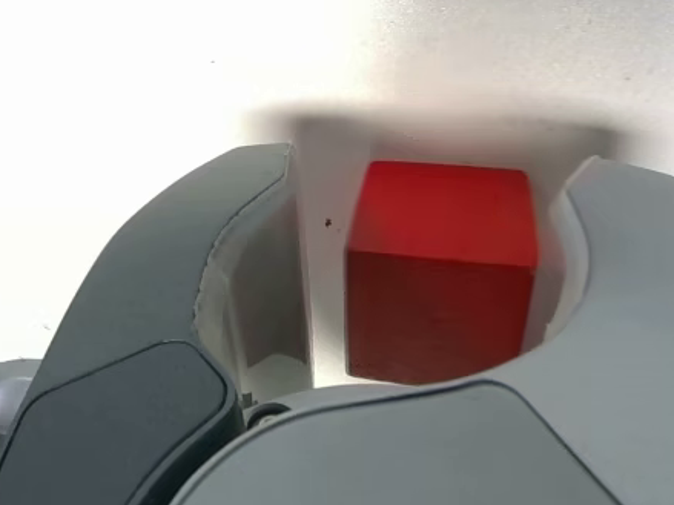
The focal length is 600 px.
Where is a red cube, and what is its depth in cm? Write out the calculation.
Location: (441, 243)
Edge pixels: (346, 269), (533, 280)
Size in the image = sqrt((533 - 346)^2 + (280 - 269)^2) = 187 px
Real size ≈ 3.7 cm
Distance = focal length * real size / size in the image = 600 * 3.7 / 187 = 11.9 cm
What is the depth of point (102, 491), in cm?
6.2
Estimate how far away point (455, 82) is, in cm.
14.3
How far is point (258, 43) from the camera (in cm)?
15.1
